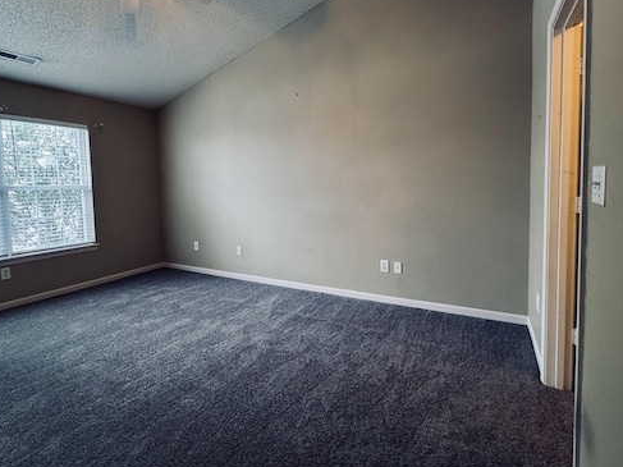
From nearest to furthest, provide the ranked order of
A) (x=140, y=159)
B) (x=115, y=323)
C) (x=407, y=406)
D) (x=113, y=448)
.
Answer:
(x=113, y=448), (x=407, y=406), (x=115, y=323), (x=140, y=159)

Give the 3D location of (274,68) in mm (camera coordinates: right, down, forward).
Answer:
(-433, -1887, 3900)

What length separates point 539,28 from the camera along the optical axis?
2.49m

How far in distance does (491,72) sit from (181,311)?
3498mm

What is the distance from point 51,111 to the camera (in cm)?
377

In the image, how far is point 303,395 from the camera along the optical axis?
2164 millimetres

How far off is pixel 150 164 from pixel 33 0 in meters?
2.66

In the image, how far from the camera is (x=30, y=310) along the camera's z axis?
11.6ft

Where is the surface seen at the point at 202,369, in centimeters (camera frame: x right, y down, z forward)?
(-75, 91, 245)

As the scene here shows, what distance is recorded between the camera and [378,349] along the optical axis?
8.94 ft

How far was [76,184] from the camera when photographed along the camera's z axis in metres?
4.10

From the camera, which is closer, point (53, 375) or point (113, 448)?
point (113, 448)

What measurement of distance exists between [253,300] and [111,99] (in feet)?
10.4

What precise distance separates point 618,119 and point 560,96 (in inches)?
45.9

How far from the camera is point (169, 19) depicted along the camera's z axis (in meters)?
3.09

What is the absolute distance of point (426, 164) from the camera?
129 inches

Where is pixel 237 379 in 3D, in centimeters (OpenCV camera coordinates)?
(-49, 92, 233)

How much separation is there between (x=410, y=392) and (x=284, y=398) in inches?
29.0

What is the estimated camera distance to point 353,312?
3.42 meters

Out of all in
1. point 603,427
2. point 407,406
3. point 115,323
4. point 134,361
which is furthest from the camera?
point 115,323

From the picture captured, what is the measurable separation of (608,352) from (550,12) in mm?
1892

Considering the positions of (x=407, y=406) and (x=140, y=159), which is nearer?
(x=407, y=406)
